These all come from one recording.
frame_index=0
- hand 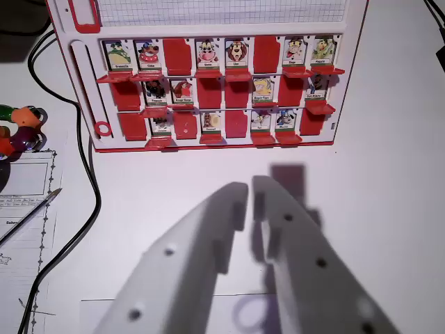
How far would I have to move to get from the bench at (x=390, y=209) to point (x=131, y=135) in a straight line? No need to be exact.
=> Approximately 337 mm.
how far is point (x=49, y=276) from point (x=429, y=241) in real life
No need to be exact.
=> Approximately 458 mm.
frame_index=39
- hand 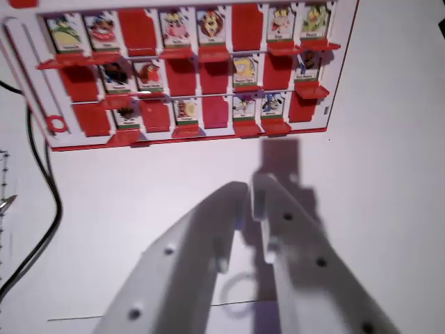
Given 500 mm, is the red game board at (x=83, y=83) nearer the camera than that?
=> Yep.
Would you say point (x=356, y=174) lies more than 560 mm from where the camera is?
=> Nope.
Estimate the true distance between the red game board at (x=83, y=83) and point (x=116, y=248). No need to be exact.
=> Approximately 169 mm.
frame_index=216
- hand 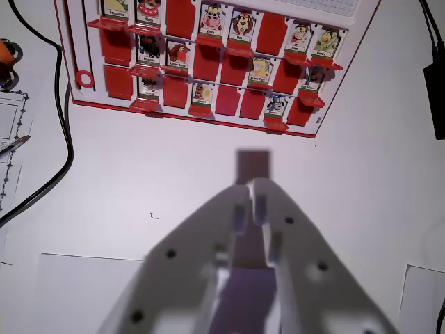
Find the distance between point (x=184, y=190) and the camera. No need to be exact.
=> Approximately 300 mm.
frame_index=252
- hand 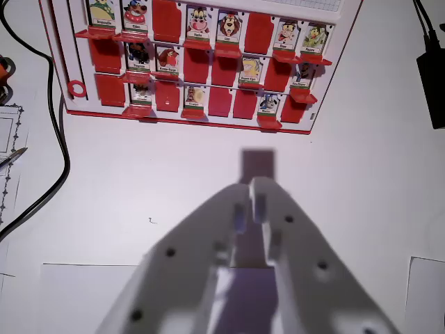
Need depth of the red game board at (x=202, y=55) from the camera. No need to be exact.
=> Approximately 261 mm.
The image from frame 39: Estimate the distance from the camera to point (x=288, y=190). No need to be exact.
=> Approximately 274 mm.
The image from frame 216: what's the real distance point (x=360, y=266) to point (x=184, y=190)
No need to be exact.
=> Approximately 252 mm.
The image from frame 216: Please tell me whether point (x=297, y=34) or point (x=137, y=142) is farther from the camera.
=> Point (x=137, y=142).
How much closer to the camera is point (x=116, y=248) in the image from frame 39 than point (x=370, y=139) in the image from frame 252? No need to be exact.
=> 93 mm.
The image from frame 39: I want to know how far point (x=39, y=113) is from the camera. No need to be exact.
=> Approximately 238 mm.
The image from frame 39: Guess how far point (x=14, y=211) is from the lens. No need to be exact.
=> Approximately 259 mm.
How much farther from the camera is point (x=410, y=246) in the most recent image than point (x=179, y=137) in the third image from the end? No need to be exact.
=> 66 mm.
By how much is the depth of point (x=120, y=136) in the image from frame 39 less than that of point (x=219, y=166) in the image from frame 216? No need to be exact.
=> 52 mm.
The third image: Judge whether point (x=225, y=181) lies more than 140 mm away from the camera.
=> Yep.
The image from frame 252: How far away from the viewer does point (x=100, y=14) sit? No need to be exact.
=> Approximately 232 mm.
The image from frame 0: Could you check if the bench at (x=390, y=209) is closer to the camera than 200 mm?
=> Nope.
